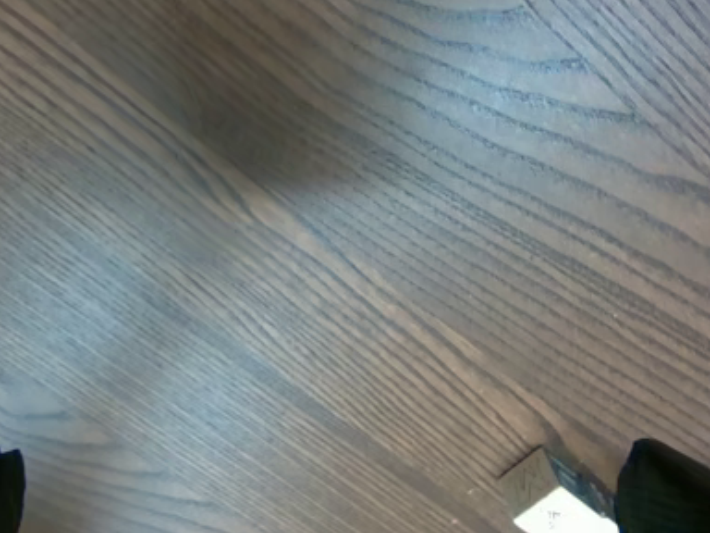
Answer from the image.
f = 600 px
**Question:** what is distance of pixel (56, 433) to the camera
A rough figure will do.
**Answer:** ~0.31 metres

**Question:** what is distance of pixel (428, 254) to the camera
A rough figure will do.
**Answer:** ~0.27 metres

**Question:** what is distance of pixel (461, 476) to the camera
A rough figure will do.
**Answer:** ~0.33 metres

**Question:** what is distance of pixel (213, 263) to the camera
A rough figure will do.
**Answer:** ~0.27 metres

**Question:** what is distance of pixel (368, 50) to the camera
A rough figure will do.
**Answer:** ~0.24 metres

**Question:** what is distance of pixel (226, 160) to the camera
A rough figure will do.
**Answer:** ~0.25 metres

